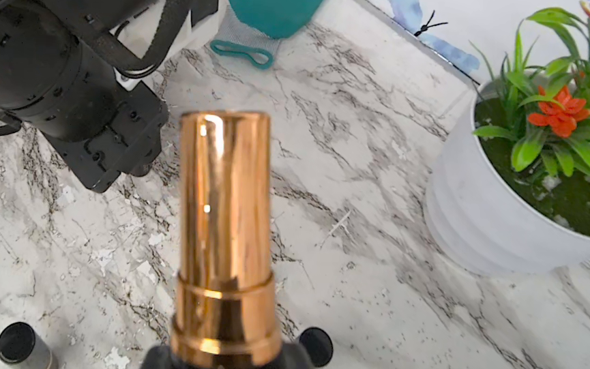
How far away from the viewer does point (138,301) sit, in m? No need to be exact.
0.33 m
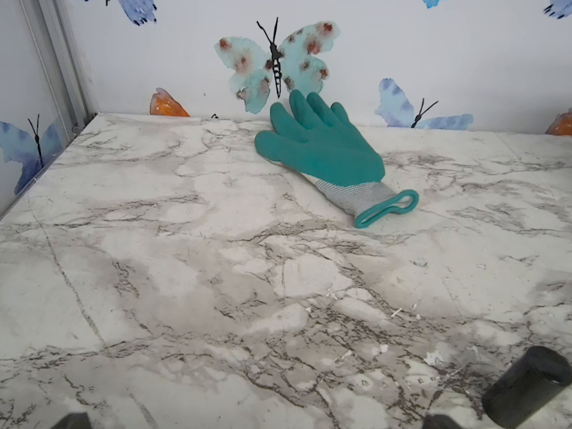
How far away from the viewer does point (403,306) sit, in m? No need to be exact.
0.24 m
